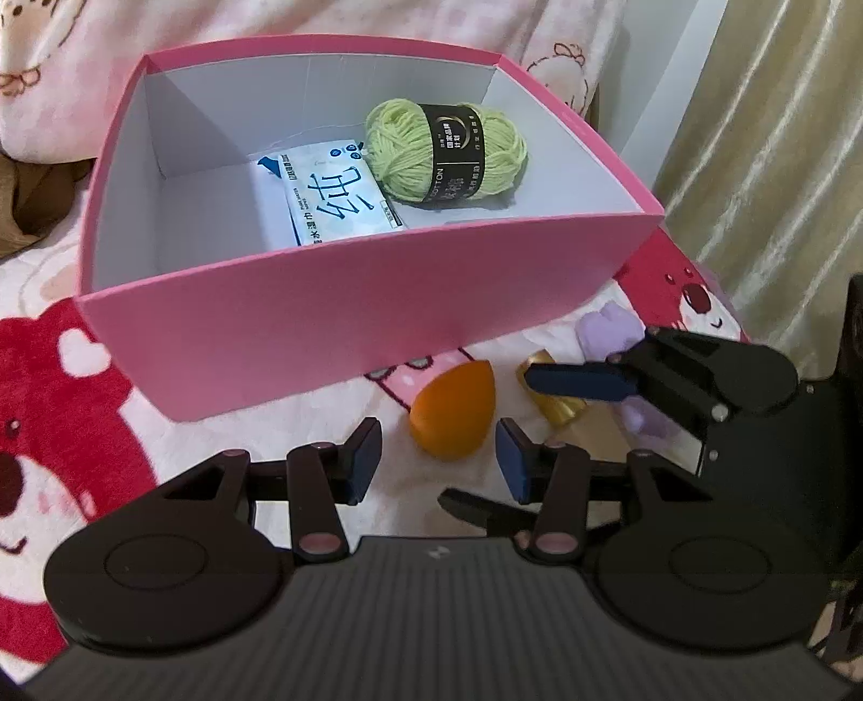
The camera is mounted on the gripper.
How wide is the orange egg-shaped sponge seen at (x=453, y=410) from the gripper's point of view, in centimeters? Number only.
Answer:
4
